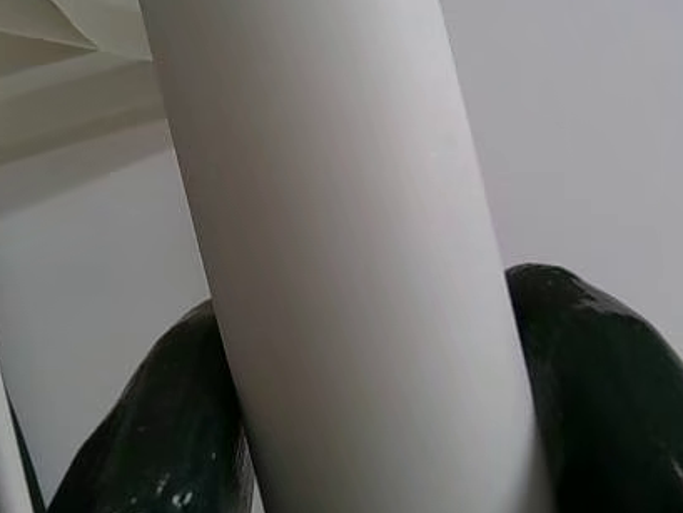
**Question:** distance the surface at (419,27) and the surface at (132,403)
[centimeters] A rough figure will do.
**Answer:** 5

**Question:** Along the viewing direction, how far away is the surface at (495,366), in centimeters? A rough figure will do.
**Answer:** 7

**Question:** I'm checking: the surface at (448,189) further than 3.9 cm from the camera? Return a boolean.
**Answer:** True

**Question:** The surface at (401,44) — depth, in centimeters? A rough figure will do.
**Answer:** 7

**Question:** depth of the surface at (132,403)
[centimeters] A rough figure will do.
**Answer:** 7

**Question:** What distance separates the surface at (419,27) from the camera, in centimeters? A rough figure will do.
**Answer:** 7

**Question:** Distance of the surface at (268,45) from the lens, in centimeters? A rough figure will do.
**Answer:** 6

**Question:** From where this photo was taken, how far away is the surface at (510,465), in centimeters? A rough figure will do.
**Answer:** 7

